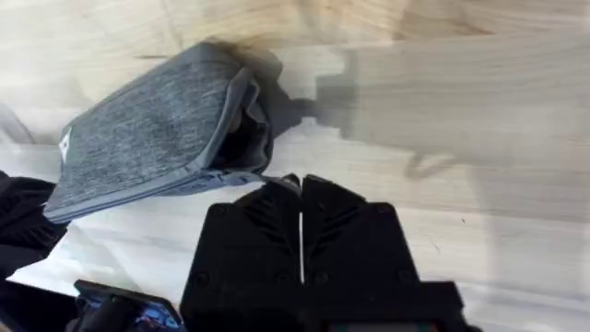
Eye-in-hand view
How far from the camera would you say pixel (407, 178) is?
Approximately 262 mm.
whether pixel (111, 65) is farther from the viewer than pixel (333, 68)
Return a boolean.
true
Find the depth of pixel (547, 182).
Around 230 mm.
How far from the camera would you say pixel (442, 227) is?
Depth: 281 mm.
Kindly provide the distance between pixel (547, 182) and pixel (442, 227).
~83 mm
Between pixel (111, 65) and pixel (59, 184), how far is it?
Looks like 104 mm.
Using depth, how far is pixel (333, 68) from pixel (376, 145)?
About 66 mm, straight-line.
i need the depth for pixel (376, 145)
The depth is 252 mm.
